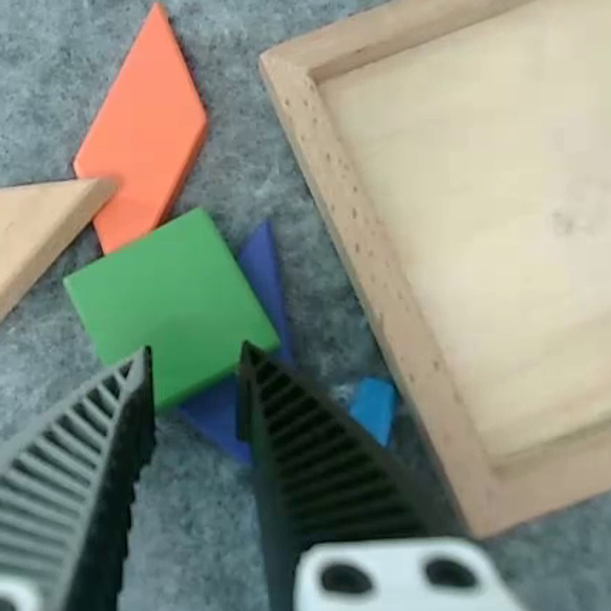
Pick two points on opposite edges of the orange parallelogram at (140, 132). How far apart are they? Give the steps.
Real size ≈ 2.7 cm
Edge pixels: (99, 111), (195, 160)
Apparent size = √((195 − 99)² + (160 − 111)²) = 108 px
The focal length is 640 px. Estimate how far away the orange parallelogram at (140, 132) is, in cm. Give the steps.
Distance = focal length × real size / apparent size = 640 × 2.7 / 108 = 16.0 cm
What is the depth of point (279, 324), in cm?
14.4
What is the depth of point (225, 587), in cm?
14.1
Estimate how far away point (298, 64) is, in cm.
15.8
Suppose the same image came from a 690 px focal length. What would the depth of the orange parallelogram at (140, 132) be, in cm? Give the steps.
Distance = focal length × real size / apparent size = 690 × 2.7 / 108 = 17.3 cm
